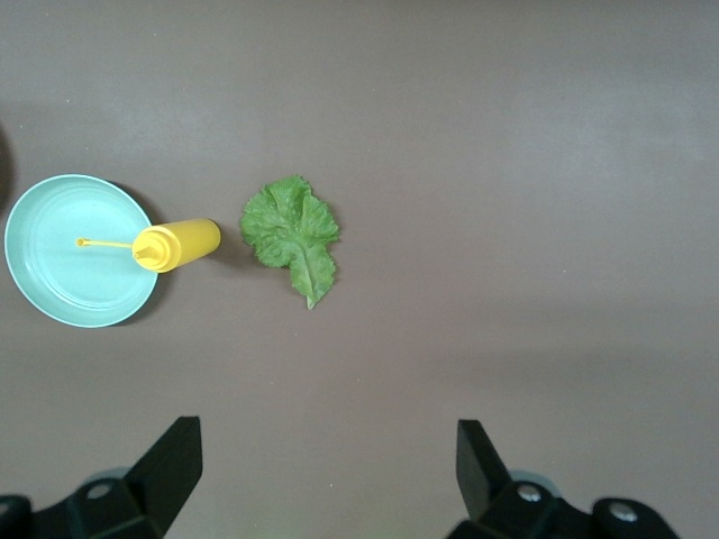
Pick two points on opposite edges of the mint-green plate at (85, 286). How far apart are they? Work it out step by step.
Physical size ≈ 19.9 cm
Opposite edges: (69, 174), (89, 327)
Size in the image = √((89 - 69)² + (327 - 174)²) = 154 px
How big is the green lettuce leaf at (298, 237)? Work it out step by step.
Physical size ≈ 14.1 cm
Opposite edges: (256, 194), (333, 272)
Size in the image = √((333 - 256)² + (272 - 194)²) = 110 px
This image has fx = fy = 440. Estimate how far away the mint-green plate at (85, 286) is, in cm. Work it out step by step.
Distance = focal length · physical size / size in the image = 440 · 19.9 / 154 = 56.9 cm
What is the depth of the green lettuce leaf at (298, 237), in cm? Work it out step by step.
Distance = focal length · physical size / size in the image = 440 · 14.1 / 110 = 56.4 cm
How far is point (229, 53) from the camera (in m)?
0.531
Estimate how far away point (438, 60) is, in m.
0.529
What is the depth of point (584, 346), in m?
0.591
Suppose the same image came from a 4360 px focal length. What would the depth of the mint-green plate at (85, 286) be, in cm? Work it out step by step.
Distance = focal length · physical size / size in the image = 4360 · 19.9 / 154 = 563.4 cm
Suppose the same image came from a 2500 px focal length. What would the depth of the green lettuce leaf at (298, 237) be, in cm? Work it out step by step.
Distance = focal length · physical size / size in the image = 2500 · 14.1 / 110 = 320.5 cm
